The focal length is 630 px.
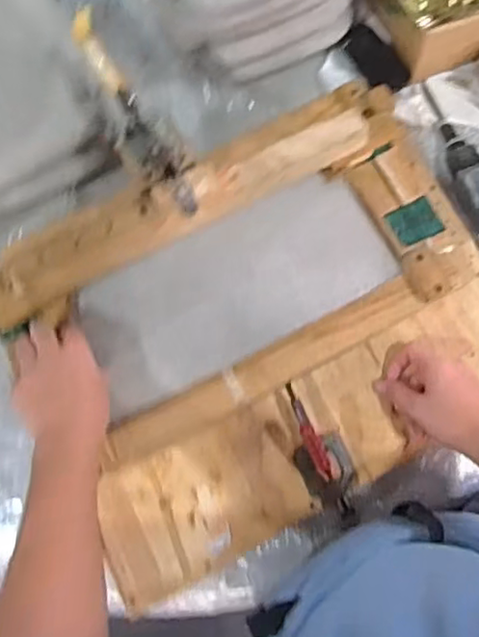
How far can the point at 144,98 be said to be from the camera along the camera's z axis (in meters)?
0.83

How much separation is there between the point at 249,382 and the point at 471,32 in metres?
0.48

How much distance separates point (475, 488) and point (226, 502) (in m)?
0.28

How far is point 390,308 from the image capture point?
27.62 inches

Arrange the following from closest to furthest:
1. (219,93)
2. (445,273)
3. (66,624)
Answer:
(66,624)
(445,273)
(219,93)

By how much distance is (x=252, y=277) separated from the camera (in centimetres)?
70.6

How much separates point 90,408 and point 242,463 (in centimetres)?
19.8

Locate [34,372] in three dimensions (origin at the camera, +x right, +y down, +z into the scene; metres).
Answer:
(-0.197, 0.050, 0.641)

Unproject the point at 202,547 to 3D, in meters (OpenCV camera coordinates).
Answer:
(-0.038, 0.250, 0.735)

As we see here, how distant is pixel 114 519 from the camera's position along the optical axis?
752 millimetres

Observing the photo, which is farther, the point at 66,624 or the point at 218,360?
the point at 218,360

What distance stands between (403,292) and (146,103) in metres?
0.43

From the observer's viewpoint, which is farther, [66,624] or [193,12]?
[193,12]

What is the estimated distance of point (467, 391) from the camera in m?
0.65

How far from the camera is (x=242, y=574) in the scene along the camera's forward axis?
0.74 metres

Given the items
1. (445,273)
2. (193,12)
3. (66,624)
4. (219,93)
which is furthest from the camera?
(219,93)

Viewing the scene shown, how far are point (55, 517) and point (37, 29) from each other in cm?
53.1

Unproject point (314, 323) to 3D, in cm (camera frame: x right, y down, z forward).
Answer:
(8.5, 0.5, 69.9)

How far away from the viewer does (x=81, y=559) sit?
53.1cm

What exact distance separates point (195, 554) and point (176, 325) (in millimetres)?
254

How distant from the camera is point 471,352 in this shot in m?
0.73

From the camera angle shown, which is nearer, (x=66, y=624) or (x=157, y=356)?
(x=66, y=624)

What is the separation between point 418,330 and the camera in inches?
29.06
